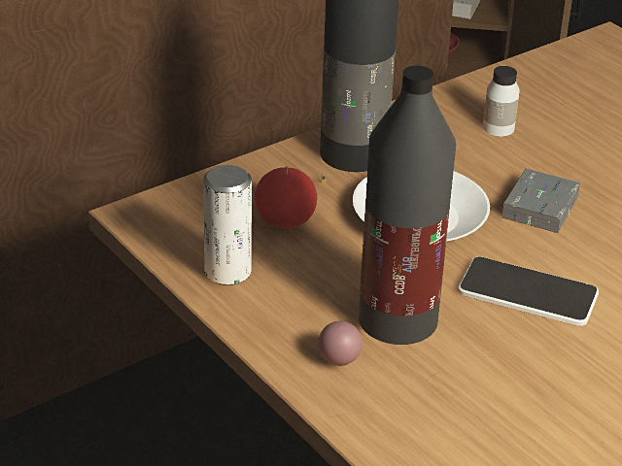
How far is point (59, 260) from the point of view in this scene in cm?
225.8

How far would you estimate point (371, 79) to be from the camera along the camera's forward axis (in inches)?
69.62

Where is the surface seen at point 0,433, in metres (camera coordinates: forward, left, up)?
(2.330, 0.497, -0.321)

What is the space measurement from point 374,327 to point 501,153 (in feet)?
1.37

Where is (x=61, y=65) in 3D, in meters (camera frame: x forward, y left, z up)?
(2.076, 0.355, 0.239)

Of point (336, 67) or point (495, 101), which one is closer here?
point (336, 67)

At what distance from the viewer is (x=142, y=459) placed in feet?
7.52

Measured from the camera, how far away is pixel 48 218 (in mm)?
2202

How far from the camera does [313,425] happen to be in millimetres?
1467

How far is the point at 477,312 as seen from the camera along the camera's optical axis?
1623mm

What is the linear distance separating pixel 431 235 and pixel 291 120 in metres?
0.95

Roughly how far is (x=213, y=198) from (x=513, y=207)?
1.287 ft

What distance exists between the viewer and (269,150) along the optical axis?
1.88 meters

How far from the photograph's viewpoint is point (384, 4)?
1.72 metres

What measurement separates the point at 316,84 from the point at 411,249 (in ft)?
3.12

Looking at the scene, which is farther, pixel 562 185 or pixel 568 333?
pixel 562 185

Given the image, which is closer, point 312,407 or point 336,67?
point 312,407
